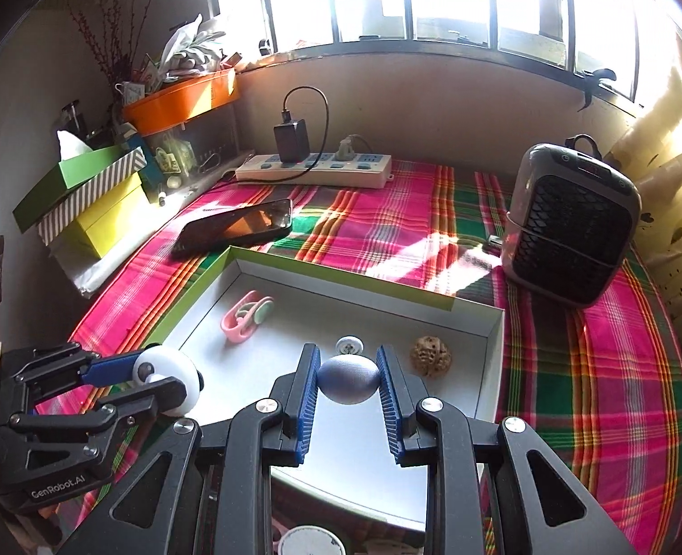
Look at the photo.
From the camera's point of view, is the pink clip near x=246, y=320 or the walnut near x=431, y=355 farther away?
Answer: the pink clip
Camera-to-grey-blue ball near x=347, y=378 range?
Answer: 10.1 cm
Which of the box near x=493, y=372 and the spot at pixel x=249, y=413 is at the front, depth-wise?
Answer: the spot at pixel x=249, y=413
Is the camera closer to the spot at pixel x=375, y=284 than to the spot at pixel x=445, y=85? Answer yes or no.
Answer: yes
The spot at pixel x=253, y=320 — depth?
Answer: 21.5 cm
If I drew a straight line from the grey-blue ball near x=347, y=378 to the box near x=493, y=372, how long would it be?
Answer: 10.4 cm
